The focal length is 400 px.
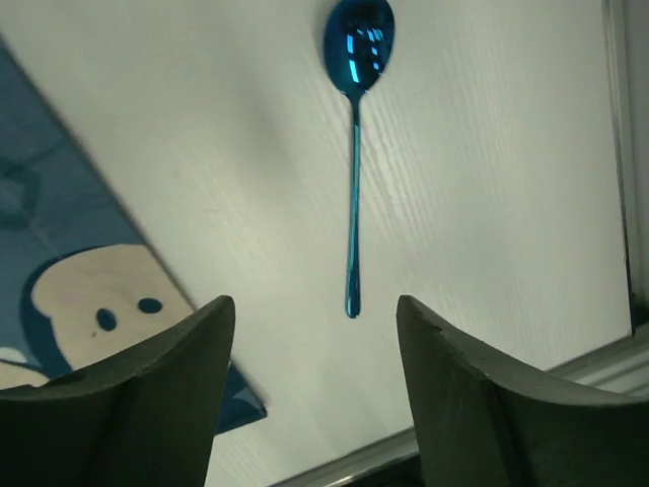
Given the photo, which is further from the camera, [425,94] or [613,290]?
[613,290]

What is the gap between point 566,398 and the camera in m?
0.059

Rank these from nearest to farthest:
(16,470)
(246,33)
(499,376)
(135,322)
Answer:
1. (16,470)
2. (499,376)
3. (246,33)
4. (135,322)

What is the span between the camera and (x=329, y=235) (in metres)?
0.272

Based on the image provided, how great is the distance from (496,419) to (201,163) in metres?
0.217

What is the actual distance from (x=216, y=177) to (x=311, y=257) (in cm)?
8.3

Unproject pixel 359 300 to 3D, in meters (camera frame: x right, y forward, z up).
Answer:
(0.026, 0.298, -0.040)

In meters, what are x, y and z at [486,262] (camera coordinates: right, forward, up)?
(0.122, 0.299, -0.011)

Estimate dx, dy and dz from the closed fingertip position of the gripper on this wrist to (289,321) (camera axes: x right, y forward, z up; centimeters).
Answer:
(-2.2, 14.8, -3.5)

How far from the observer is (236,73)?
22.2cm

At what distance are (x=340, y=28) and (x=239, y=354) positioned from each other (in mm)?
230

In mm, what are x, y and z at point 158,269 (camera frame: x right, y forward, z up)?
(-110, 263, -15)

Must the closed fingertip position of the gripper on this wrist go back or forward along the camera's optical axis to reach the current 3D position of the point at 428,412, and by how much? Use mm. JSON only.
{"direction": "back", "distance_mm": 42}

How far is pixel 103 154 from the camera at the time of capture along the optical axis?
230mm

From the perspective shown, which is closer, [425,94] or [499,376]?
[499,376]

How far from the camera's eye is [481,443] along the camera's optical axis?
0.239ft

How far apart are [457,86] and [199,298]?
0.219 meters

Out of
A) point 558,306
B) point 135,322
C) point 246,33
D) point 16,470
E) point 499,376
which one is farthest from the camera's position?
point 558,306

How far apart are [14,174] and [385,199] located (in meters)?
0.223

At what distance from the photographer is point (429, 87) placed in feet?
0.788

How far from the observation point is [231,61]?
219 mm

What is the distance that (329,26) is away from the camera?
207mm

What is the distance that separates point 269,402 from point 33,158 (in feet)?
0.782

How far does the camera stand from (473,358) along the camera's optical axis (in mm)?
88

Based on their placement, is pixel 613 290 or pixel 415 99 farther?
pixel 613 290

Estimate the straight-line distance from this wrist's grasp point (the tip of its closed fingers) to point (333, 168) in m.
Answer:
0.126

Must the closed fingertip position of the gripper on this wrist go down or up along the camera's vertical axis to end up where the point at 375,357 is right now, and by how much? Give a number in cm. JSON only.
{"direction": "down", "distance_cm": 7.0}
